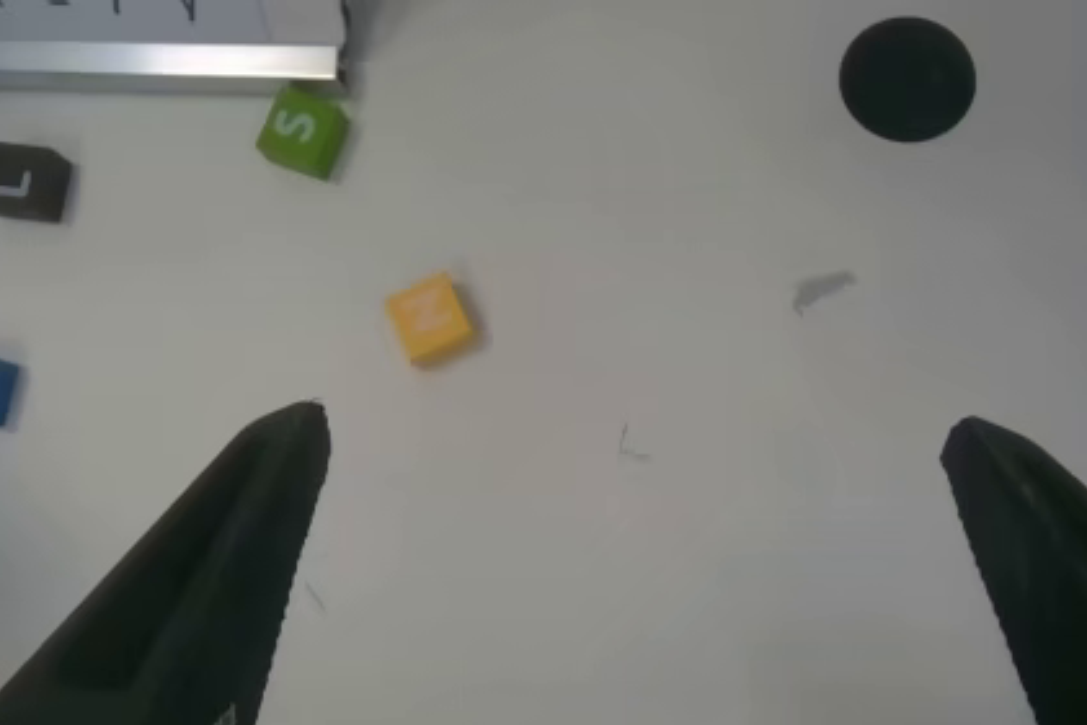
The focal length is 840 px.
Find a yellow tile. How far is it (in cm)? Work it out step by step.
Position in the image: (429, 318)
Edge pixels: (415, 288), (446, 353)
Size in pixels = √((446 − 415)² + (353 − 288)²) = 72 px
Actual size ≈ 3.1 cm
Depth = focal length × actual size ÷ size in pixels = 840 × 3.1 ÷ 72 = 36.2 cm
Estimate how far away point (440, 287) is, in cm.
34.8
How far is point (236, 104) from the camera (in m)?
0.38
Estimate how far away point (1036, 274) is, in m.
0.35
